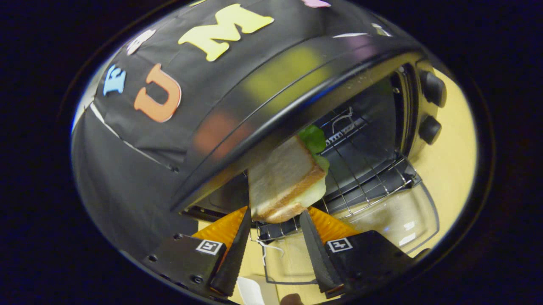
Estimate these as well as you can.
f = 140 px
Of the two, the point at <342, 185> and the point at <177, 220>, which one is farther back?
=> The point at <177, 220>
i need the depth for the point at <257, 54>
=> 15.3 inches
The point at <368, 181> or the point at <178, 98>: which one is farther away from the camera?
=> The point at <178, 98>
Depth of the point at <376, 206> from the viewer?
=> 5.3 inches
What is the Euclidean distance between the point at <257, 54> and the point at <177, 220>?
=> 41.8 inches
